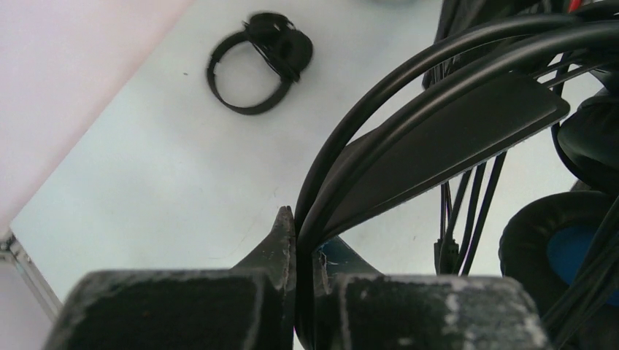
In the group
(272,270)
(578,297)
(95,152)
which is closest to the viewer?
(272,270)

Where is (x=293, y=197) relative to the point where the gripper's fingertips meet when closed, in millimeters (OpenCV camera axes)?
(-24, 15, 316)

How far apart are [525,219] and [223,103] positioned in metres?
0.456

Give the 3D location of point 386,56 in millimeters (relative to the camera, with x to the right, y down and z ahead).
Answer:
(116, -185, 484)

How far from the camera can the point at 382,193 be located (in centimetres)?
9.3

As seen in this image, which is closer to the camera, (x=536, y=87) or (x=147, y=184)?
(x=536, y=87)

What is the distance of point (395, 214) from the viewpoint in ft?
1.392

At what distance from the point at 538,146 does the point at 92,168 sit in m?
0.719

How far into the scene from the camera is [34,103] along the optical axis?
0.516m

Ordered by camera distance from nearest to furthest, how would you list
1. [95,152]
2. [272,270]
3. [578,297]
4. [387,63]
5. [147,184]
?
[272,270], [578,297], [387,63], [147,184], [95,152]

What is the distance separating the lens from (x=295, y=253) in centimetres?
9.1

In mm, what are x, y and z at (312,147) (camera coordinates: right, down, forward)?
(0, -43, 477)

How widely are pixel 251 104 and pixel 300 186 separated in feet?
0.550

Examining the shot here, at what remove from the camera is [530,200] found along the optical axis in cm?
39.0

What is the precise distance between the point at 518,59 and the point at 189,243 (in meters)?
0.494

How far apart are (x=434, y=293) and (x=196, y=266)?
0.498 m

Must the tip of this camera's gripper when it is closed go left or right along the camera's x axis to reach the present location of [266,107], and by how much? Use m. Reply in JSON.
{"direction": "left", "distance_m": 0.070}

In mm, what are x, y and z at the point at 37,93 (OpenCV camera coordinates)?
(-452, -135, 512)

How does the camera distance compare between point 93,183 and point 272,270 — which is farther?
point 93,183

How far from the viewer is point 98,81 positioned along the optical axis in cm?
57.1

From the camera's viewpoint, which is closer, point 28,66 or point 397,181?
point 397,181

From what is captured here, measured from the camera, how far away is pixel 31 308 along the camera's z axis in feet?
1.838

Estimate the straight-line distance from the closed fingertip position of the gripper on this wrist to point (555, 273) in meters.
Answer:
0.148

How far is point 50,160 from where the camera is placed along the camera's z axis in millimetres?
585

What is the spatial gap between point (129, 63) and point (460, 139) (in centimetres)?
67.3

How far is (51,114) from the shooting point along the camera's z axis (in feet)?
1.789

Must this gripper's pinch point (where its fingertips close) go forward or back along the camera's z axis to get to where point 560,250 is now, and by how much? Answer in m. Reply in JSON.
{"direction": "forward", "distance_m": 0.030}
